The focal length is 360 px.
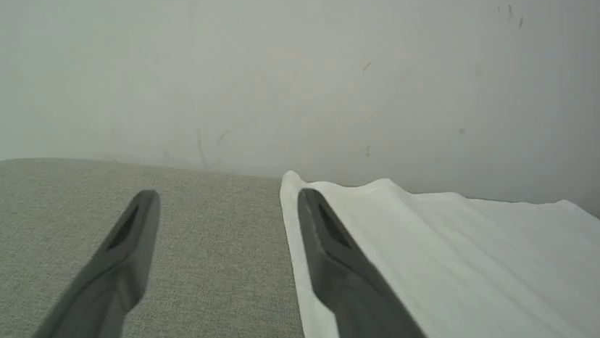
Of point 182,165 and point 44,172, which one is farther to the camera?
point 182,165

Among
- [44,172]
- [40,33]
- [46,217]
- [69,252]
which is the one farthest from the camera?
[40,33]

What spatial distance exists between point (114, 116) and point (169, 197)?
257mm

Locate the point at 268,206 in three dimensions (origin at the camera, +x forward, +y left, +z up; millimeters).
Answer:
(368, 34, -39)

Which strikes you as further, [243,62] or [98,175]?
[243,62]

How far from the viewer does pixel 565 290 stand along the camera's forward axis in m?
0.305

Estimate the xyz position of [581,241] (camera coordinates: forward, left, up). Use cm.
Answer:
(37.7, -26.4, -6.8)

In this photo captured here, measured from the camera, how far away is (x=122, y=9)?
1.466ft

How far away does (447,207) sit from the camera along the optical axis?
41.4cm

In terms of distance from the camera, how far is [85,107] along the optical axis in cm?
52.1

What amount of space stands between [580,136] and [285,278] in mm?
512

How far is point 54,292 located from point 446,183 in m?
0.542

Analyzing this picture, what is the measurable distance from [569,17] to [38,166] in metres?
0.685

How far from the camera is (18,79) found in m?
0.490

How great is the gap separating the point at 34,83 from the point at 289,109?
40.5 cm

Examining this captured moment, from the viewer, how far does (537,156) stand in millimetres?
574

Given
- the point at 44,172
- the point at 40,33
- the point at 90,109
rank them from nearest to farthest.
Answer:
the point at 44,172, the point at 40,33, the point at 90,109

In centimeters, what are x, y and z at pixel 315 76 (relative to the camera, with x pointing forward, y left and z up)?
(50.6, -2.0, 12.9)

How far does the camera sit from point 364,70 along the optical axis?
0.502 meters

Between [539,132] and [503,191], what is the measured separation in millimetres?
102

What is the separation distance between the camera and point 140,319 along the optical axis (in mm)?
222

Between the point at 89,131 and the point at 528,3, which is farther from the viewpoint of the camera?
the point at 89,131

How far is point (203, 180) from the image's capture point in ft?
1.337
